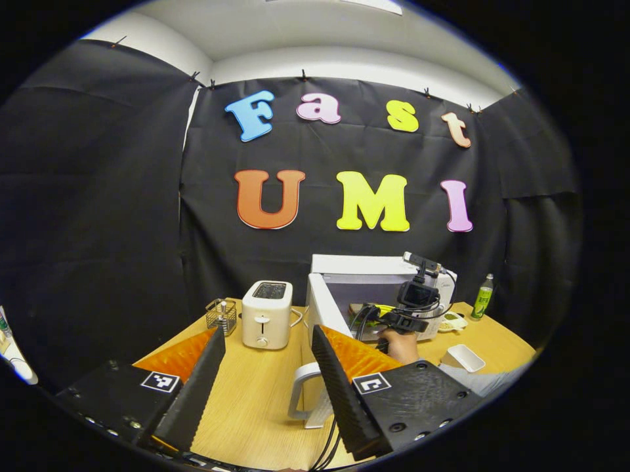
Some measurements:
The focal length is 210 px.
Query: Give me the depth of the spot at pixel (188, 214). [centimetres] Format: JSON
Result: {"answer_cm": 86.9}
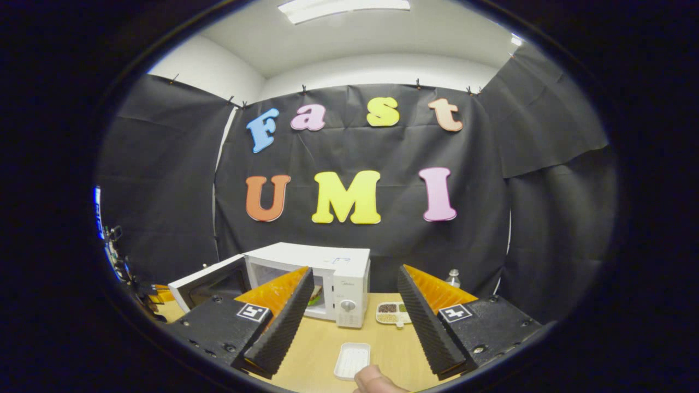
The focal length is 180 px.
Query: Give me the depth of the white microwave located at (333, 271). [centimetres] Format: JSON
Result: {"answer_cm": 46.0}
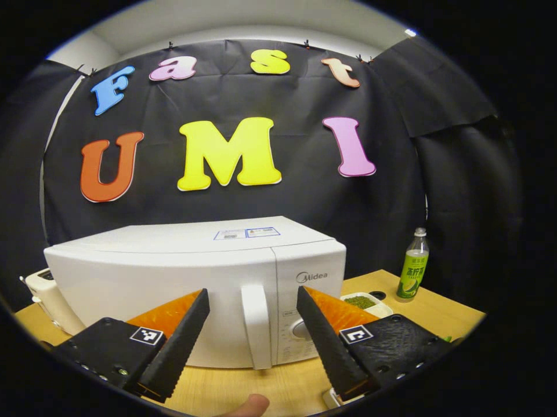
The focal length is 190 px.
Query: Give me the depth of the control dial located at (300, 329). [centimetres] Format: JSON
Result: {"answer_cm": 16.5}
